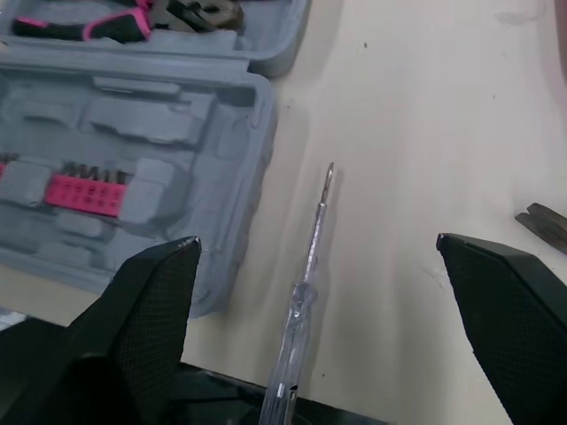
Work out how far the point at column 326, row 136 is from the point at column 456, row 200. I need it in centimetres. 6.9 centimetres
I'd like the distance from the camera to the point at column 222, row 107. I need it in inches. 7.2 inches
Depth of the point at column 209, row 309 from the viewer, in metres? 0.149 metres
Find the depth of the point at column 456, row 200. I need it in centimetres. 15.7 centimetres
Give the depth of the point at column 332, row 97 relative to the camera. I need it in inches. 7.2 inches
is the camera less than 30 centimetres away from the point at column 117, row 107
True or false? True
